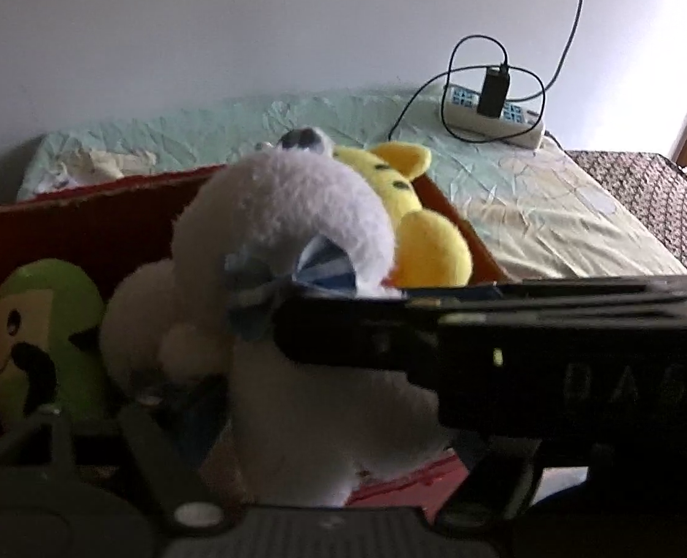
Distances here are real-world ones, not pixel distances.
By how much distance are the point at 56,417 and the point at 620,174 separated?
1.155 m

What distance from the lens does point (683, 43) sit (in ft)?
2.792

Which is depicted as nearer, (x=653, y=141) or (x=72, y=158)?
(x=72, y=158)

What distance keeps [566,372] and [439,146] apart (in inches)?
22.60

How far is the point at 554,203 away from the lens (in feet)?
1.747

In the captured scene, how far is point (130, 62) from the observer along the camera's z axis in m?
0.519

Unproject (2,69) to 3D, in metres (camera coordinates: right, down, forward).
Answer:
(-0.458, -0.280, 0.435)

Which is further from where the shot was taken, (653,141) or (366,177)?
(653,141)

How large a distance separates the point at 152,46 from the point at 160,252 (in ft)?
1.355

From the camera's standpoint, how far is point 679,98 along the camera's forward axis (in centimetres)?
99.5

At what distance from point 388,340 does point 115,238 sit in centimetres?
20.9

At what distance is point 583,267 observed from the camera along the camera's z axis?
17.55 inches

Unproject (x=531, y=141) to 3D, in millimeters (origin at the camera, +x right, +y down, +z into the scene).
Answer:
(286, -207, 629)

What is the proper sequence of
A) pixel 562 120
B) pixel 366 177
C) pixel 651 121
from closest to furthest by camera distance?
pixel 366 177
pixel 562 120
pixel 651 121

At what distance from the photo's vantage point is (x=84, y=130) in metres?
0.528

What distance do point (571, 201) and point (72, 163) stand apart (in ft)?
2.076

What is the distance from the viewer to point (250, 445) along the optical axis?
122 millimetres

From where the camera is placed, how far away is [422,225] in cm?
18.9

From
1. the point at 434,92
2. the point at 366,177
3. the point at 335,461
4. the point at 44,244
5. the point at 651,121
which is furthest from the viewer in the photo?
the point at 651,121

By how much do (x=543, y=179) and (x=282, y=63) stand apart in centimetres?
40.7

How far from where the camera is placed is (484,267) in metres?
0.231

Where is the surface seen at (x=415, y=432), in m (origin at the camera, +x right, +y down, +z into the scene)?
(0.018, 0.039, 0.111)

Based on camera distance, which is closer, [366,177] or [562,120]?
[366,177]
